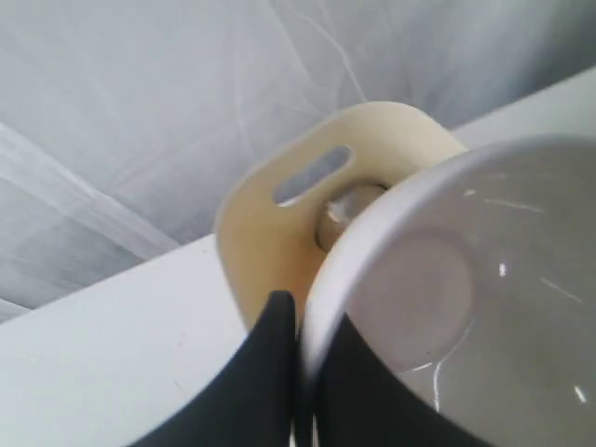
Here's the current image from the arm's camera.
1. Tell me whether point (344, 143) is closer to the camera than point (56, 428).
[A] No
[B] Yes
B
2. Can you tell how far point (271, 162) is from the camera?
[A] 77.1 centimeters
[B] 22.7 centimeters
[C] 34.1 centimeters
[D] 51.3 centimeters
C
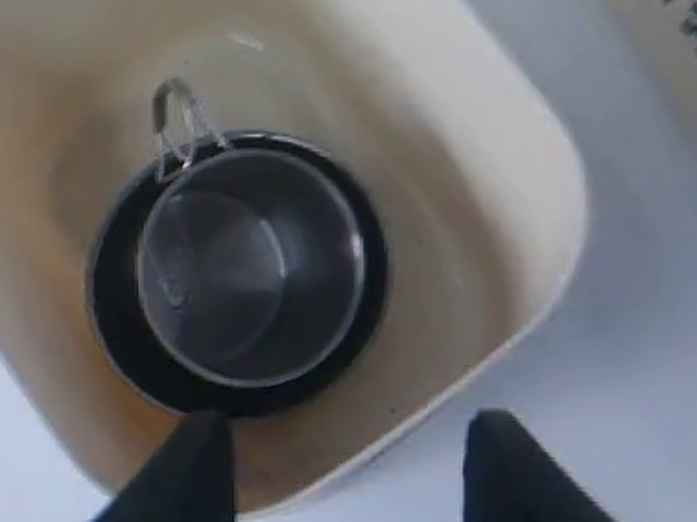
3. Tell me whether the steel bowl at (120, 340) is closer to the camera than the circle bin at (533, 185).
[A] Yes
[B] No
B
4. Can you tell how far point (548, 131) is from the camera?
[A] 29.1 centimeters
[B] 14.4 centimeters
A
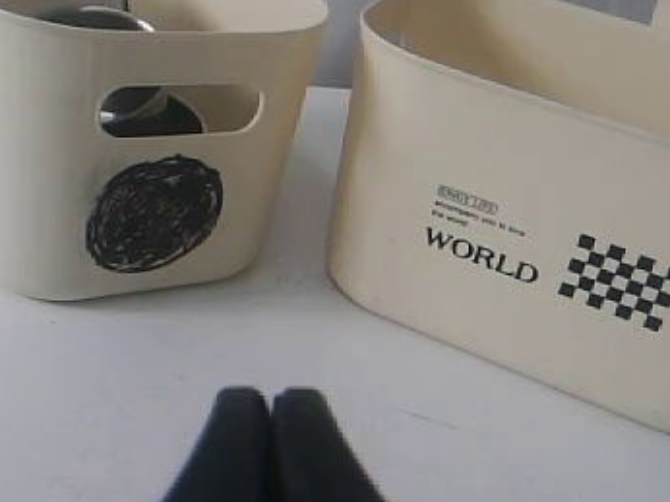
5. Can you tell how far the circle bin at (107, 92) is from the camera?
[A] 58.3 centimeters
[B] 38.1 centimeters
B
